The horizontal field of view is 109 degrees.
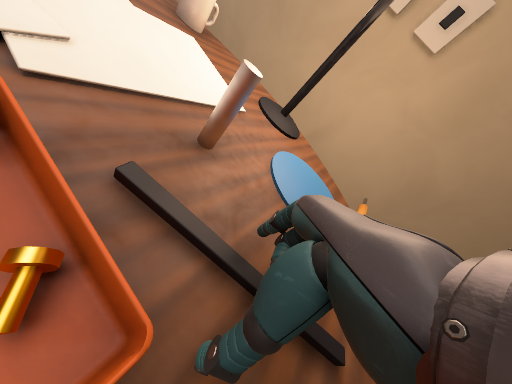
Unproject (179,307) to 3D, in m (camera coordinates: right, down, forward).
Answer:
(-0.059, 0.089, 0.141)

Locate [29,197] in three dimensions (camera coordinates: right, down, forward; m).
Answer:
(-0.149, 0.004, 0.120)

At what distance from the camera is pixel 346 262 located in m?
0.062

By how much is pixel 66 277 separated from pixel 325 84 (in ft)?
5.125

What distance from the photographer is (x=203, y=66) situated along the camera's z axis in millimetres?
390

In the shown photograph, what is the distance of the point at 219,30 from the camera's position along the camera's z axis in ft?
5.239

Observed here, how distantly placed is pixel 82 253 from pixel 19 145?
0.086 m

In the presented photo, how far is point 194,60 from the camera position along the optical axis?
1.241 ft

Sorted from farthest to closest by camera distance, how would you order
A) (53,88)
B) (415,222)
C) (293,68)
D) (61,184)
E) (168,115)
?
1. (293,68)
2. (415,222)
3. (168,115)
4. (53,88)
5. (61,184)

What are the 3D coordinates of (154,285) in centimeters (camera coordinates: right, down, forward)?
(-7.7, 7.1, 13.9)

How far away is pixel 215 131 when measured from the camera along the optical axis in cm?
24.0

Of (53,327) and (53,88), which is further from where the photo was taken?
(53,88)

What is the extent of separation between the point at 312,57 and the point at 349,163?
0.801m

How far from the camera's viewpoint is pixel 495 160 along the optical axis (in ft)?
3.222

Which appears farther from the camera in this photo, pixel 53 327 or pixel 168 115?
pixel 168 115

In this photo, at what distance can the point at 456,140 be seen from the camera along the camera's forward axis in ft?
3.401

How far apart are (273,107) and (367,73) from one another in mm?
1058

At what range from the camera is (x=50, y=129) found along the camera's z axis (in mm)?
151

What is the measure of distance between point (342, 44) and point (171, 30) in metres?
0.374

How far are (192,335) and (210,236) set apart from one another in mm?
75

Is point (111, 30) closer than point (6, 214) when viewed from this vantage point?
No

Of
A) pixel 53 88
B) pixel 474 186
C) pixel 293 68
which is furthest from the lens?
pixel 293 68

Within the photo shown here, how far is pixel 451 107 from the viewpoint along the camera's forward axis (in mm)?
1010
